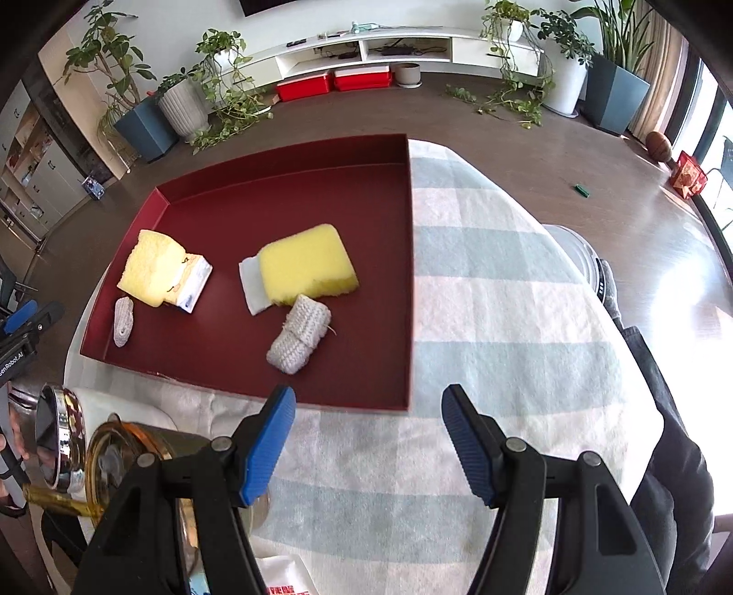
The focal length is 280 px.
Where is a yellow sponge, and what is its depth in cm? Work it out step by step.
Pixel: (309, 263)
Edges: (263, 284), (347, 253)
Apparent span = √((347 - 263)² + (284 - 253)²) = 90 px
Actual span ≈ 6.5 cm
Depth = focal length × actual span / apparent span = 280 × 6.5 / 90 = 20.2 cm
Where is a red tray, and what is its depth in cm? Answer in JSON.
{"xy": [225, 209], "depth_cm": 28.1}
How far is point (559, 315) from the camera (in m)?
0.184
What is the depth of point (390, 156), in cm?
26.1
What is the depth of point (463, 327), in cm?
19.2
